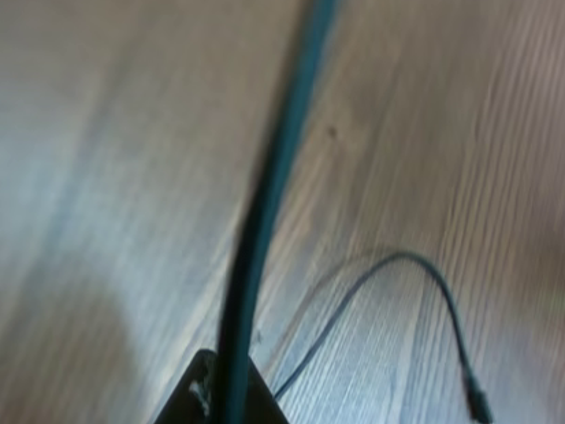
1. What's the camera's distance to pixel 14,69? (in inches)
10.0in.
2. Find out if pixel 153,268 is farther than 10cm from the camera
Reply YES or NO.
YES.
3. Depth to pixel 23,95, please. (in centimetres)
25.4cm.
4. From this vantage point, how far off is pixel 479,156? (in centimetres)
41.6cm.
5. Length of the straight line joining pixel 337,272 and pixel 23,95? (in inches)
9.5in.
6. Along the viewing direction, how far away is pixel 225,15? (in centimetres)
32.4cm.
